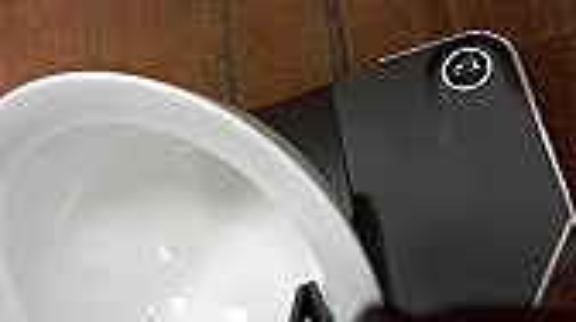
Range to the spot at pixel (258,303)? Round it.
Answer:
Its depth is about 14 cm.
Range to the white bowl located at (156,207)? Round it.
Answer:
Its depth is about 15 cm.
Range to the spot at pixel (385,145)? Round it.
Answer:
Its depth is about 42 cm.
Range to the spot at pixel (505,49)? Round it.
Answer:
Its depth is about 36 cm.
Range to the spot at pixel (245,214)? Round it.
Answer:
Its depth is about 14 cm.
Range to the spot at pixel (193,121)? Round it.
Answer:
Its depth is about 11 cm.
